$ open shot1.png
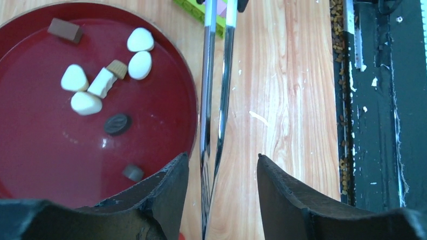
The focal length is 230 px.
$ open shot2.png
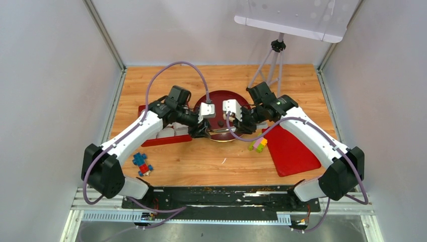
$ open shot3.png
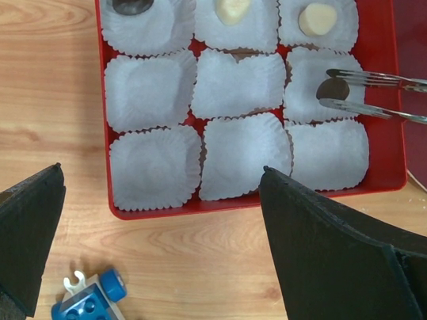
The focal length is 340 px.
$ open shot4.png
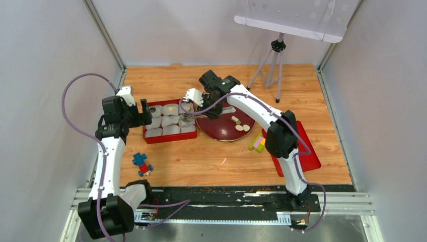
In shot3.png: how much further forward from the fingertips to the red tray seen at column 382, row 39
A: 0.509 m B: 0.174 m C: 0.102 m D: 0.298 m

B: 0.174 m

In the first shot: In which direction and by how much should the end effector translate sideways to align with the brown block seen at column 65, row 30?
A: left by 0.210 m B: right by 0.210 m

A: left by 0.210 m

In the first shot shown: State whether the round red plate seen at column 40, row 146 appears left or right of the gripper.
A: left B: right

A: left

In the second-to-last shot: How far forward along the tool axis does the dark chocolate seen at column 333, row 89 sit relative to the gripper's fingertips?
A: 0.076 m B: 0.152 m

B: 0.152 m

